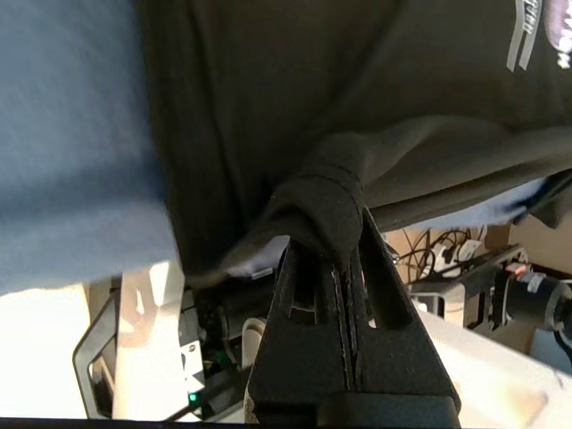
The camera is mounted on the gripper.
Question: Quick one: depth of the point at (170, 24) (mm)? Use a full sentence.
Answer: From the lens, the point at (170, 24) is about 154 millimeters away.

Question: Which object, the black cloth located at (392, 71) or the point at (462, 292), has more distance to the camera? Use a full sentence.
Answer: Ranking the black cloth located at (392, 71) and the point at (462, 292) by depth, the farther comes out as the point at (462, 292).

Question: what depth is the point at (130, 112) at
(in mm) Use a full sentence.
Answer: The estimated depth of the point at (130, 112) from the camera is 163 millimeters.

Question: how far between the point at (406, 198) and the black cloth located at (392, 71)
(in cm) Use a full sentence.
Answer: From the point at (406, 198) to the black cloth located at (392, 71) it is 7.9 centimeters.

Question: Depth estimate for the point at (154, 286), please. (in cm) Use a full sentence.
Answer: Looking through the camera, the point at (154, 286) is about 53.3 centimeters away.

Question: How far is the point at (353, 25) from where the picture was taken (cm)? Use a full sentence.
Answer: The distance from the camera to the point at (353, 25) is 21.3 centimeters.

